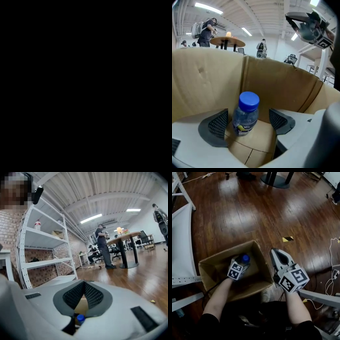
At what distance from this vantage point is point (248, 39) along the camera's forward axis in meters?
3.519

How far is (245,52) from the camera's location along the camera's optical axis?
158.31 inches

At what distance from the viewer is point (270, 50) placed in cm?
360.9

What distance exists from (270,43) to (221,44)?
12.708 feet

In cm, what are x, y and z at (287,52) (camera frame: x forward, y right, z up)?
(325.5, 254.3, 240.0)

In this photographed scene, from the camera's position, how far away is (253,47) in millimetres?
3748

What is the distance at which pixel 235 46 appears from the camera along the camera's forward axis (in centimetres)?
115.1

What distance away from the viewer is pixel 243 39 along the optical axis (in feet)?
11.733

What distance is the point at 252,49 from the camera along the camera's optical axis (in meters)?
3.823

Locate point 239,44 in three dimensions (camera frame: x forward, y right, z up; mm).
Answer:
(1107, -420, 1100)

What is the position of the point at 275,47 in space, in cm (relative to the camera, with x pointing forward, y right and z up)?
(341.5, 167.1, 290.5)

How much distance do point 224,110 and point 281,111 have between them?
0.084m

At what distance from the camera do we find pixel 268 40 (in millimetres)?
3293

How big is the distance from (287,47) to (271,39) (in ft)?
4.617

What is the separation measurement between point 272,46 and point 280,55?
92.9 cm

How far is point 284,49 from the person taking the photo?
320.5 cm
